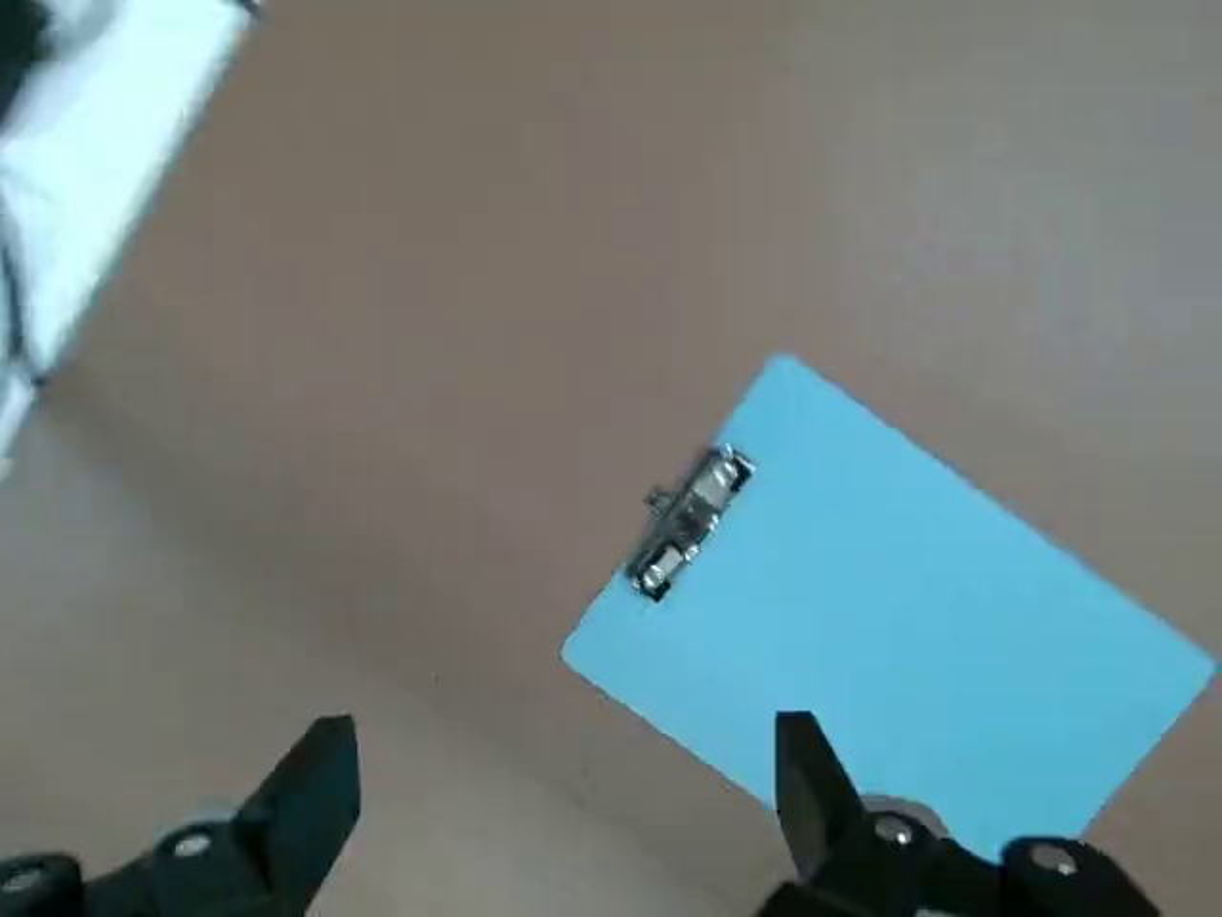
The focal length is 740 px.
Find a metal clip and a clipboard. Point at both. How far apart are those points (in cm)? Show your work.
Metal clip: at (690, 511), depth ≈ 41.2 cm
Clipboard: at (990, 686), depth ≈ 41.0 cm
Difference in the image plane ≈ 19.4 cm
Depth difference = 41.2 − 41.0 = 0.2 cm
Straight-line distance = √(difference in the image plane² + depth difference²) = √(19.4² + 0.2²) = 19.4 cm
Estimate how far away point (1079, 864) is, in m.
0.09
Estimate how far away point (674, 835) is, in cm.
43.1
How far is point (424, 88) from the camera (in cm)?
40.4
